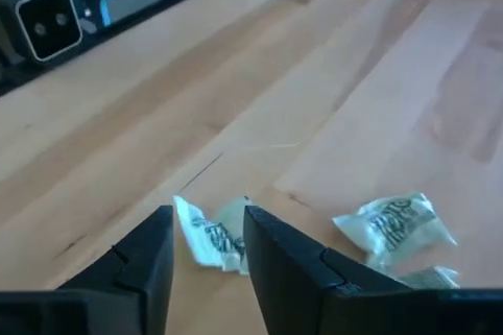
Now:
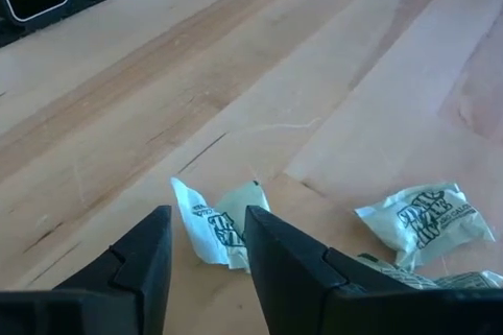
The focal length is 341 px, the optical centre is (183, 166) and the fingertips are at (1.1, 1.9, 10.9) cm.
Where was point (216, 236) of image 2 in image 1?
[212, 243]
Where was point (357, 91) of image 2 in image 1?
[340, 112]
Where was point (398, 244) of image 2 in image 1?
[368, 247]
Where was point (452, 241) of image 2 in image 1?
[416, 243]
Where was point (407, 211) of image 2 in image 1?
[377, 218]
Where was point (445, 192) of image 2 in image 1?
[411, 201]
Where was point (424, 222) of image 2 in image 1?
[392, 227]
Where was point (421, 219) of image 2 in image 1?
[389, 225]
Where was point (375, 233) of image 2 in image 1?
[349, 237]
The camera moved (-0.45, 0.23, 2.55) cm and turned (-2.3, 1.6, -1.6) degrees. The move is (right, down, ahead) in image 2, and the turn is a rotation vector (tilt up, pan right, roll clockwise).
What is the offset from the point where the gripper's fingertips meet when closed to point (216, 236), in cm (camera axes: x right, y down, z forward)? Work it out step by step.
Same point in image 1: (212, 243)
Lens distortion: small
Corrected for the turn = (212, 243) rotated by (2.3, -1.6, 1.6) degrees = (200, 229)
Disparity in x = 200 − 216 = -16 px
Pixels from centre = 200 − 183 = 17 px
Depth = (focal length × move right − pixels from centre × move ahead) / disparity = (341 × (-0.45) − 17 × 2.55) / (-16) = (-153.45 − 43.35) / (-16) = -196.8 / (-16) = 12.3 cm
Right of the camera = (x − centre x) × depth / focal length = (216 − 183) × 12.3 / 341 = 1.2 cm
Down from the camera = (y − centre y) × depth / focal length = (236 − 166) × 12.3 / 341 = 2.5 cm
Offset = (right, down, depth) − fingertips = (1.2, 2.5, 12.3) − (1.1, 1.9, 10.9) = (0.1, 0.6, 1.4) cm
Between the fingers? maybe
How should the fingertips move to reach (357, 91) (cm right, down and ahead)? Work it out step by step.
Same point in image 1: (340, 112)
Lens distortion: small
Corrected for the turn = (340, 112) rotated by (2.3, -1.6, 1.6) degrees = (331, 103)
Disparity in x = 331 − 357 = -26 px
Pixels from centre = 331 − 183 = 148 px
Depth = (focal length × move right − pixels from centre × move ahead) / disparity = (341 × (-0.45) − 148 × 2.55) / (-26) = (-153.45 − 377.4) / (-26) = -530.85 / (-26) = 20.4 cm
Right of the camera = (x − centre x) × depth / focal length = (357 − 183) × 20.4 / 341 = 10.4 cm
Down from the camera = (y − centre y) × depth / focal length = (91 − 166) × 20.4 / 341 = -4.5 cm
Offset = (right, down, depth) − fingertips = (10.4, -4.5, 20.4) − (1.1, 1.9, 10.9) = (9.3, -6.4, 9.5) cm
Between the fingers? no
